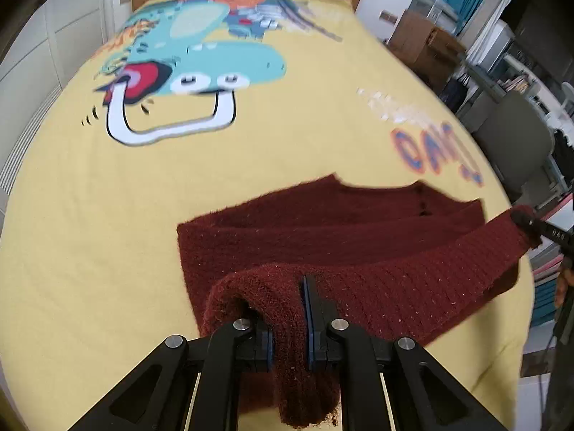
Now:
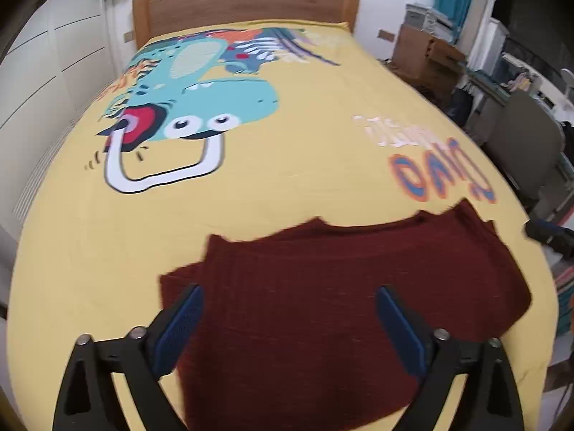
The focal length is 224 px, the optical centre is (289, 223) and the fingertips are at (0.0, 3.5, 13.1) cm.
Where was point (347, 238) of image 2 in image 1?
[356, 197]
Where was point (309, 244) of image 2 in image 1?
[324, 199]
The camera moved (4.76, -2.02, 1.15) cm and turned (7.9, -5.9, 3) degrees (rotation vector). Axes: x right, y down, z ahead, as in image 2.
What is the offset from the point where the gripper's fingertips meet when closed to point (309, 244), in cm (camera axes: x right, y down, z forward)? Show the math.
Same point in image 1: (324, 199)
Lens distortion: small
With the camera's turn undone = (324, 199) rotated by (-7.9, 5.9, -3) degrees = (347, 227)
Shift in x = 347 − 309 = 38 px
Pixels from centre = 347 − 289 = 58 px
Depth = (focal length × move right − pixels from centre × move ahead) / shift = (224 × 4.76 − 58 × 1.15) / 38 = (1066.24 − 66.7) / 38 = 999.54 / 38 = 26.3 cm
Right of the camera = (x − centre x) × depth / focal length = (309 − 289) × 26.3 / 224 = 2.3 cm
Down from the camera = (y − centre y) × depth / focal length = (244 − 223) × 26.3 / 224 = 2.5 cm
Offset = (right, down, depth) − fingertips = (2.3, 2.5, 26.3) − (0.0, 3.5, 13.1) = (2.3, -1.0, 13.2) cm
Between the fingers? no
